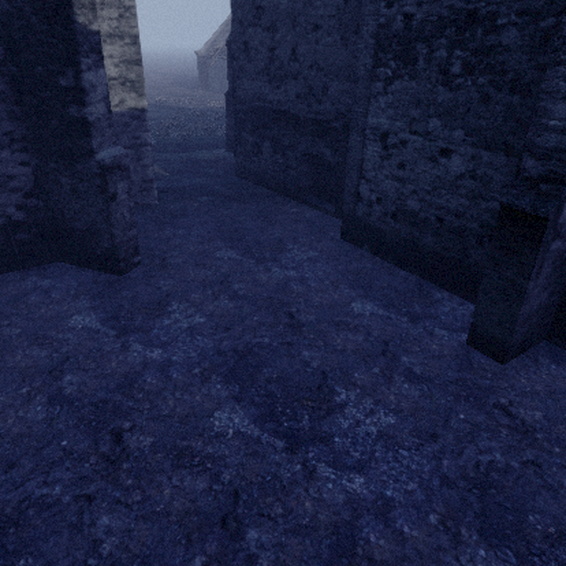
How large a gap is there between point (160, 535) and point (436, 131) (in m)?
7.05

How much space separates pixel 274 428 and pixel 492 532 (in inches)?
93.2

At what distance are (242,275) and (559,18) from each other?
240 inches

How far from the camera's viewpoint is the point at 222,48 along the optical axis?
37.1 meters

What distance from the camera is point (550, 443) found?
518 cm

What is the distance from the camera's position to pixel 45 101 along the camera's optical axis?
7.12 metres

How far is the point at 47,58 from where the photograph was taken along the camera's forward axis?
670 centimetres

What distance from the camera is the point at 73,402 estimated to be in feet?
17.9

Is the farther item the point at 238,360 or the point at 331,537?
the point at 238,360

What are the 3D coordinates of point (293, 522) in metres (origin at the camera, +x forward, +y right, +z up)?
(4.22, 0.09, -2.27)

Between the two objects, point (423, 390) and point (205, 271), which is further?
point (205, 271)

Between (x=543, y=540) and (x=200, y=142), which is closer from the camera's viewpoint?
(x=543, y=540)

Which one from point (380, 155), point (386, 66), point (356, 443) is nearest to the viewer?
point (356, 443)

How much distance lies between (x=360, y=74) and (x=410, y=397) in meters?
6.15

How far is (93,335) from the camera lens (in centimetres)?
669

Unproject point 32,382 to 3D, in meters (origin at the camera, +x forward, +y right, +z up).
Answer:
(5.75, -3.37, -1.32)

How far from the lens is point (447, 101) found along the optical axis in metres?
7.17

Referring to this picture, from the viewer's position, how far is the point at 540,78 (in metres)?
6.00

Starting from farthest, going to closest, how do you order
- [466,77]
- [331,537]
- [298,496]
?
1. [466,77]
2. [298,496]
3. [331,537]

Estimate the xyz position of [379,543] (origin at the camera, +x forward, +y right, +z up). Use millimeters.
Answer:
(4087, 870, -2371)

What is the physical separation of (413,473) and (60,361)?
4841 millimetres

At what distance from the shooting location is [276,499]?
4417 mm

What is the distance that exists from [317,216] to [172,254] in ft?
13.5
